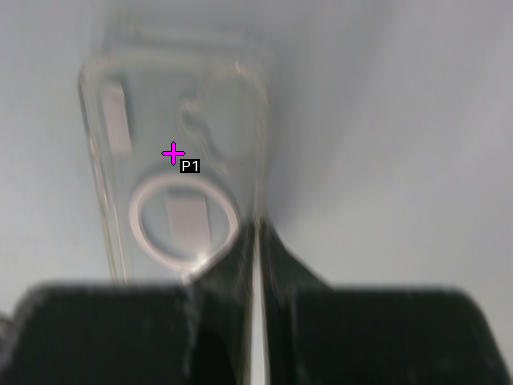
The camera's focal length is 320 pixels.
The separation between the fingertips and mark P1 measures 5.0 centimetres.
